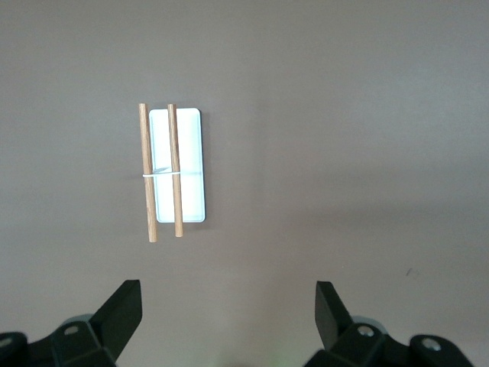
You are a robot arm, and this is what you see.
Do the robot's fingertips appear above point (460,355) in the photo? yes
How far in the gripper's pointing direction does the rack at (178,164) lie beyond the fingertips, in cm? 40.2 cm
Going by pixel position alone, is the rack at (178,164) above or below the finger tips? above
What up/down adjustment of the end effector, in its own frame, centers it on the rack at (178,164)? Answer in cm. up 6.9 cm
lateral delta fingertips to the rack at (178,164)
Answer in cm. left 12.0 cm
